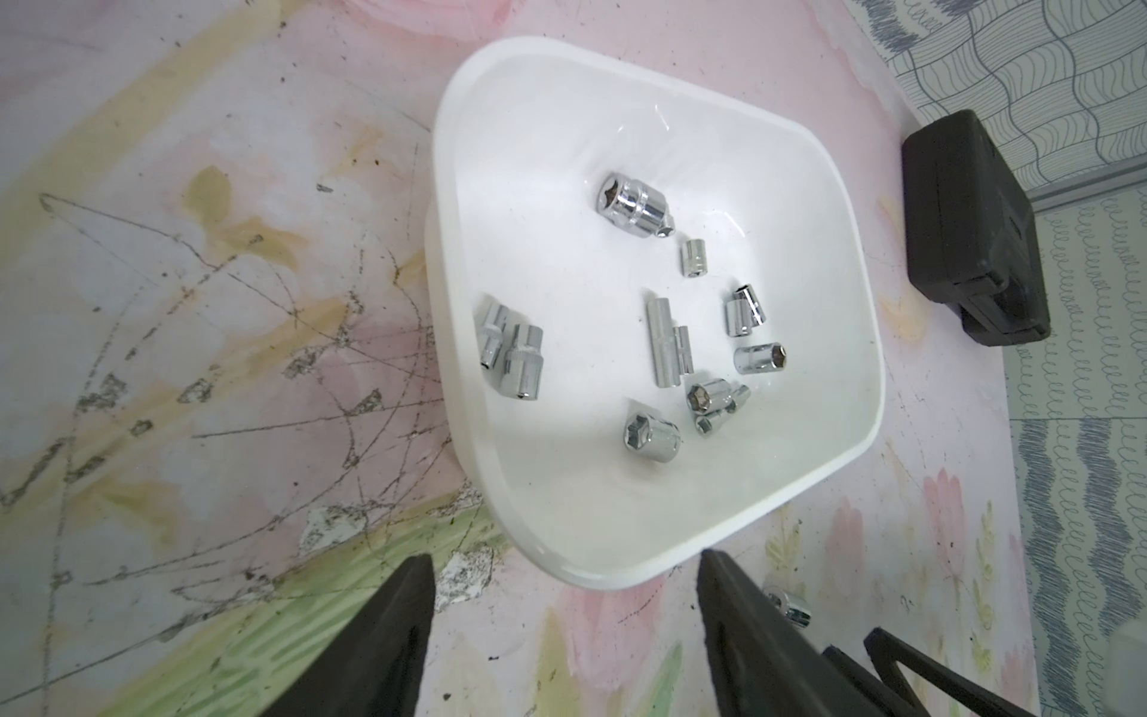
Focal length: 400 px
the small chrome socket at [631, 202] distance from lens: 8 in.
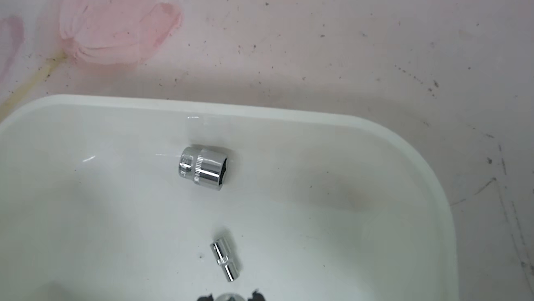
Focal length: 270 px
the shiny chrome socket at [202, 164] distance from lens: 7 in.
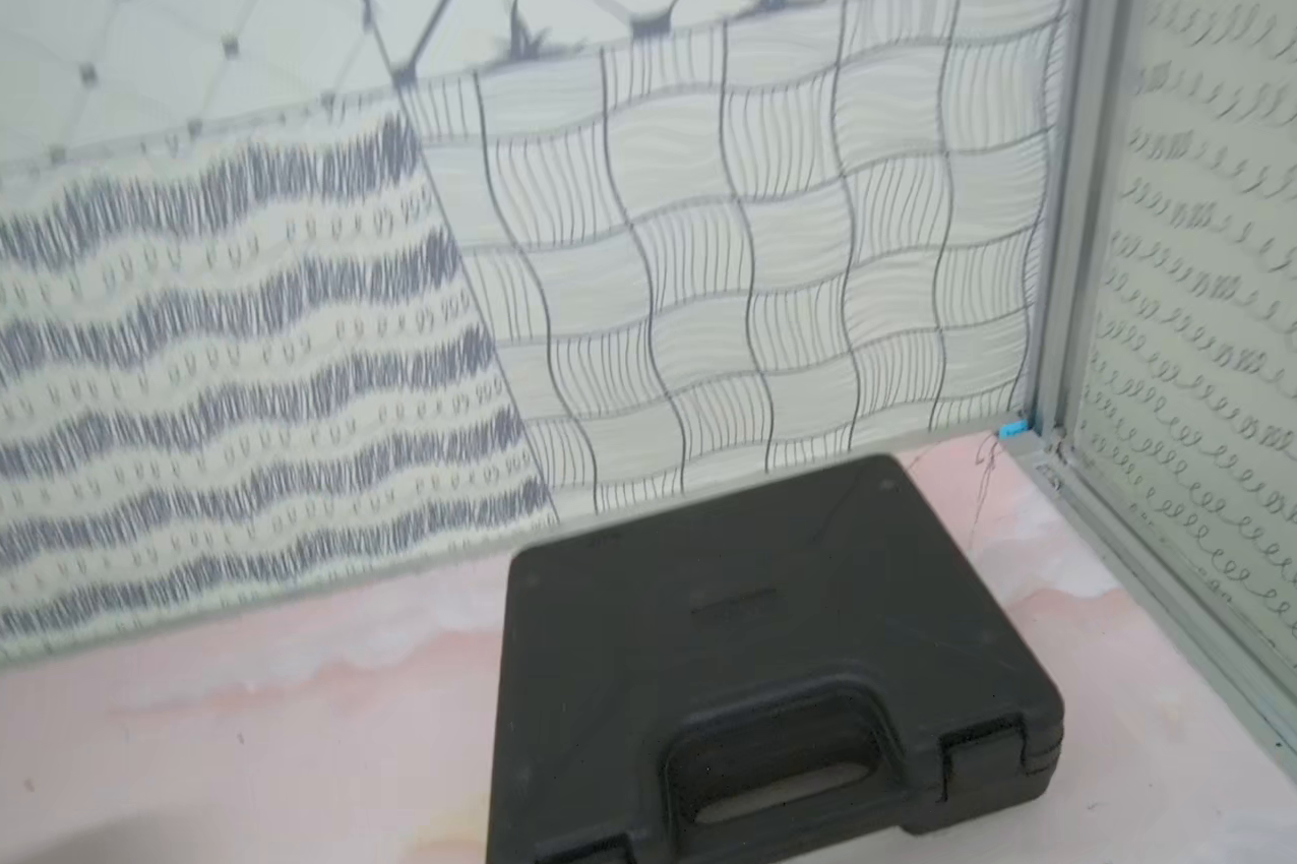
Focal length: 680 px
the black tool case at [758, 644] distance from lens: 12 in.
